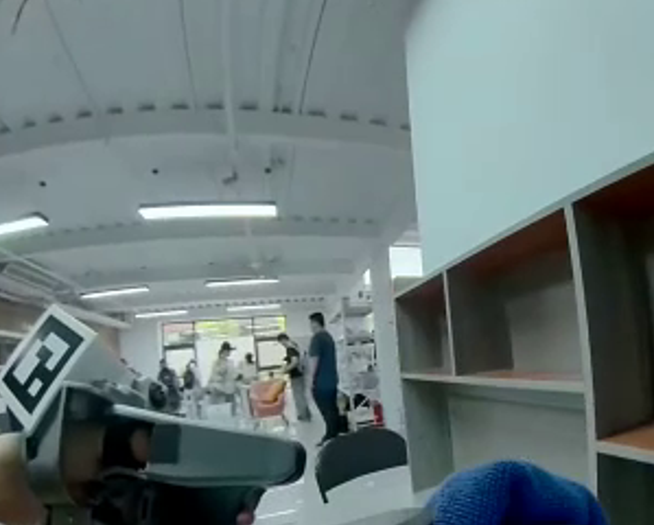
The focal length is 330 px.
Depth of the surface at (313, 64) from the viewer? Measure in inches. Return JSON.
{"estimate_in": 86.1}
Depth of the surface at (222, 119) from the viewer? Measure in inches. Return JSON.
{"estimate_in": 101.8}
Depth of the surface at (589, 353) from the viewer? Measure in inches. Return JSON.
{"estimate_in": 10.0}
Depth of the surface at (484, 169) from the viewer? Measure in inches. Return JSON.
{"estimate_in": 28.1}
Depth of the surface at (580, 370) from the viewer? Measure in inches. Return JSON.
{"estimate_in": 15.3}
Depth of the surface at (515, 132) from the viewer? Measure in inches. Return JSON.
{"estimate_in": 23.9}
